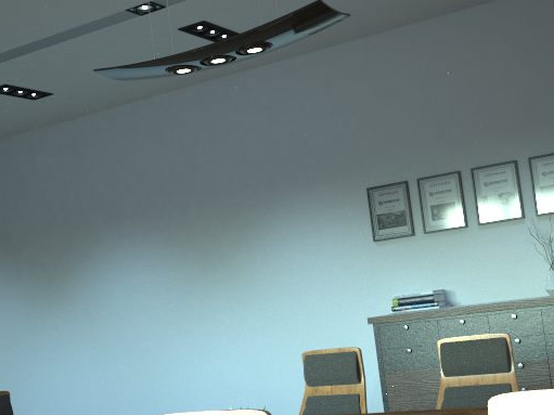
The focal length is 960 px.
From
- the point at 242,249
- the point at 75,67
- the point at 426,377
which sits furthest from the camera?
the point at 242,249

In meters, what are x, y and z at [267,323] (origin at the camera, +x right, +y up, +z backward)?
(-0.09, -1.11, -9.14)

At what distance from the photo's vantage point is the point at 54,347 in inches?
410

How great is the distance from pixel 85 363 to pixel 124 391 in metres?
0.59

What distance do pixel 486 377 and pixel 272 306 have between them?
4208 millimetres

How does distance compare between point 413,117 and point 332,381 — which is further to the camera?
point 413,117

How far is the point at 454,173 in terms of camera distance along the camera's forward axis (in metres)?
8.30

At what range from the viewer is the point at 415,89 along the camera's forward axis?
28.0 ft

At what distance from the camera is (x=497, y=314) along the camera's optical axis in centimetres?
736

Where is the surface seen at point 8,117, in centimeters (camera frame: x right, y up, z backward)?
(-280, 94, -992)

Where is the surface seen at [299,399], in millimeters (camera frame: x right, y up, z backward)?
(214, -1800, -8943)

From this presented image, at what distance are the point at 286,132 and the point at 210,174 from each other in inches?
36.2

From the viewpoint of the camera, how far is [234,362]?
30.5ft

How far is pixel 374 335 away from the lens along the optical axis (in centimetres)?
782

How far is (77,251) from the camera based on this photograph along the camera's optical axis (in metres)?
10.3

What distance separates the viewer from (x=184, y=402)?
9560 mm

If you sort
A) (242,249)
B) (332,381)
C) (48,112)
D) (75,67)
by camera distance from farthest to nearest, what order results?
(48,112) > (242,249) > (75,67) > (332,381)

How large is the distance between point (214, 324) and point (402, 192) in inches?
91.8

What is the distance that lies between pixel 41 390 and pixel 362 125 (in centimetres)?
471

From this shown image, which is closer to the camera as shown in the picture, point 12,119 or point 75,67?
point 75,67

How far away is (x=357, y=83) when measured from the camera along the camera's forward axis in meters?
8.78

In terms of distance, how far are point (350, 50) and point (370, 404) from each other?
126 inches
